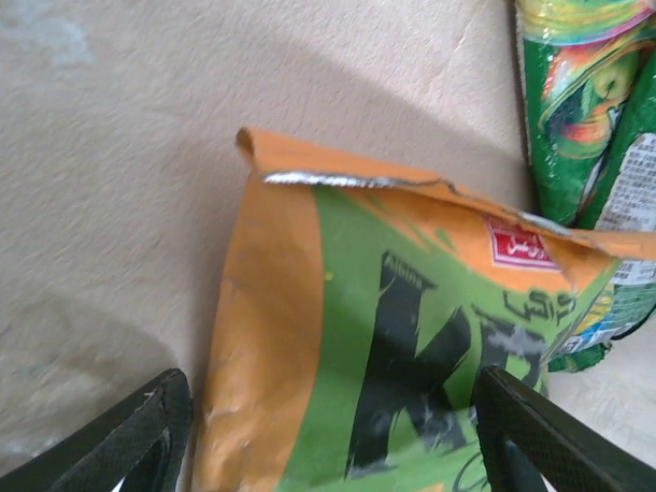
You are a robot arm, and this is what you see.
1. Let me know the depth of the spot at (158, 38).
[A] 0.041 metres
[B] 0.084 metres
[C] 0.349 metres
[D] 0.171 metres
[B]
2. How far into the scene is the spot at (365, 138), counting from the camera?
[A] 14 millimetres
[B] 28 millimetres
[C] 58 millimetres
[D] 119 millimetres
[D]
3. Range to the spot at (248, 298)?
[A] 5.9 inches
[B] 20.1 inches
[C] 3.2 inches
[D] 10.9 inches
[C]
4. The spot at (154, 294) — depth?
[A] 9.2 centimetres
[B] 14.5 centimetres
[A]
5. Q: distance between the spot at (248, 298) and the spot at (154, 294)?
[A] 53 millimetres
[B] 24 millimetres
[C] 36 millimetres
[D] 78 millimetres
[B]
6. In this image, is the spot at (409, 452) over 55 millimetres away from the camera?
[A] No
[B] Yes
[B]
